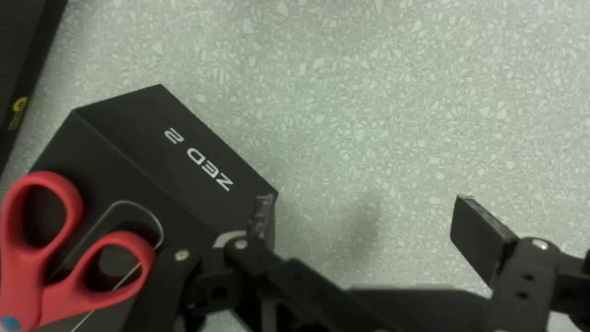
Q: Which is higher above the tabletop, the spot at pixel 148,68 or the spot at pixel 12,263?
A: The spot at pixel 12,263.
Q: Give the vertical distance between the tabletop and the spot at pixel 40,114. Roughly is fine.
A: 0.00 metres.
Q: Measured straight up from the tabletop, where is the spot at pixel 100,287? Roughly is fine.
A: 0.08 metres.
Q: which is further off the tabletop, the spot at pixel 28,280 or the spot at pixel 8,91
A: The spot at pixel 28,280.
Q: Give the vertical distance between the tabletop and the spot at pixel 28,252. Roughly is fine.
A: 0.08 metres.
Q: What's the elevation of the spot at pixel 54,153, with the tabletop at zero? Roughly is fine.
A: 0.07 metres.
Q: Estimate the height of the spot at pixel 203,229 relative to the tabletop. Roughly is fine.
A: 0.07 metres.
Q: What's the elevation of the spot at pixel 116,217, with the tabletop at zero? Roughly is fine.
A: 0.08 metres.
